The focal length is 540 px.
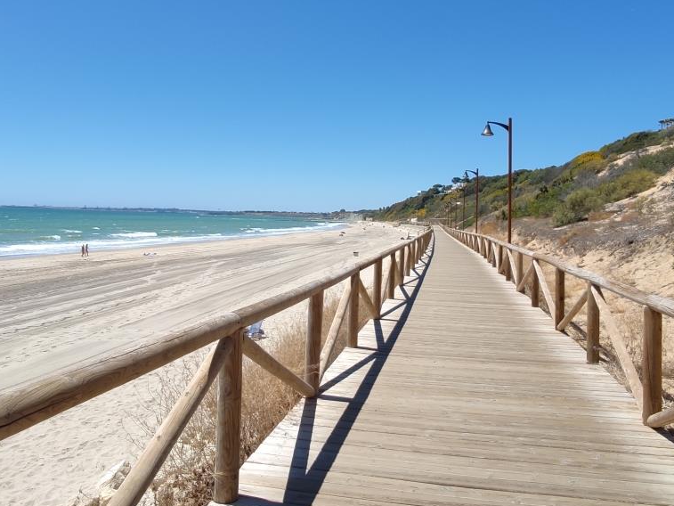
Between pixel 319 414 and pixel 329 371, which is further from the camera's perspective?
pixel 329 371

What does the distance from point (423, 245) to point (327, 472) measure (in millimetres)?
17933

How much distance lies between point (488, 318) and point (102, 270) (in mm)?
17894

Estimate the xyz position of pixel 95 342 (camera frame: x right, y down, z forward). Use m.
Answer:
(-4.40, 1.59, 10.40)

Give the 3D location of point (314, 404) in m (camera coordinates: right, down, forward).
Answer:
(-0.16, 1.15, 4.34)

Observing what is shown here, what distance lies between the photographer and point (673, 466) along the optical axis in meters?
3.30

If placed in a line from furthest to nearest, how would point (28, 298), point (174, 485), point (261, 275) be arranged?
1. point (261, 275)
2. point (28, 298)
3. point (174, 485)

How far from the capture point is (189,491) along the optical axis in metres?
3.83

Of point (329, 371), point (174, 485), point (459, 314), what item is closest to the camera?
point (174, 485)

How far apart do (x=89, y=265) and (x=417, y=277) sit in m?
15.9

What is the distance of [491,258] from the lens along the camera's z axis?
1732 centimetres

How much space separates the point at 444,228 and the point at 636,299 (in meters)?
48.2

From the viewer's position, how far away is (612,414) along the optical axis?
163 inches

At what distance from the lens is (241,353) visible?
3084 millimetres

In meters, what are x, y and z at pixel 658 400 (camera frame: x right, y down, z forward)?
(2.31, 1.04, 3.88)

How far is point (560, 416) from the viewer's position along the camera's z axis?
412 centimetres

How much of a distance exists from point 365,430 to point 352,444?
9.3 inches

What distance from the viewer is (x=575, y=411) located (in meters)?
4.23

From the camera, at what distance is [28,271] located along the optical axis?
21.1 metres

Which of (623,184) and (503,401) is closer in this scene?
(503,401)

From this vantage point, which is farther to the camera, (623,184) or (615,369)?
(623,184)

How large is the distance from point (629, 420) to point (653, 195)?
16.6 meters

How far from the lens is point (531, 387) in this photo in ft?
15.8
